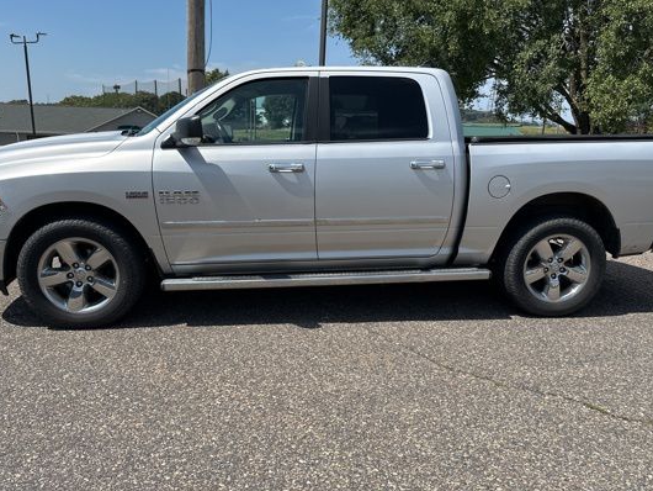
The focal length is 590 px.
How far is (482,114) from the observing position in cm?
1384

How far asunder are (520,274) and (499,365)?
1141 mm

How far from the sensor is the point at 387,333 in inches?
173

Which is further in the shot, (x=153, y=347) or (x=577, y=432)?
(x=153, y=347)

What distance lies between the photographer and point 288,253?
4.58 m

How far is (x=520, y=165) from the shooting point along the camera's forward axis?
4556mm

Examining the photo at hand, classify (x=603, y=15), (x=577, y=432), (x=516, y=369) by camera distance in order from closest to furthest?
(x=577, y=432) → (x=516, y=369) → (x=603, y=15)

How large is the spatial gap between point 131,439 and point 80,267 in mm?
1900

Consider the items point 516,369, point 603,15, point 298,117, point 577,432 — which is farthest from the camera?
point 603,15

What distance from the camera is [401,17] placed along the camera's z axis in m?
12.2

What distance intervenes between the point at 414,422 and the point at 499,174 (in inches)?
89.0

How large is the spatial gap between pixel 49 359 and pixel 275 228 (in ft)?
5.88

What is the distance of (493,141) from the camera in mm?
4643

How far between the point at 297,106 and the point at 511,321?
2.40 m

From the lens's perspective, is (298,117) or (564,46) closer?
(298,117)

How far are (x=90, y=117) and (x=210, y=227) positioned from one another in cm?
7095

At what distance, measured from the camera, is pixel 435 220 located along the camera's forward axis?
4.59 meters

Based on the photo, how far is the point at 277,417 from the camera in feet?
10.3

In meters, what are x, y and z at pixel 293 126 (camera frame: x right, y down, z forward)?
(-0.25, -0.91, 4.51)

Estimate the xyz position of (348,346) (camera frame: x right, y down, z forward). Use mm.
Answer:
(153, 714, 4156)

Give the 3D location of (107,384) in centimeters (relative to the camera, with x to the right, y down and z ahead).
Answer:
(-132, 84, 354)

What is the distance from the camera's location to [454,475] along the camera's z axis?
2.62 metres

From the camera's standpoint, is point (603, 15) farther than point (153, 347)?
Yes
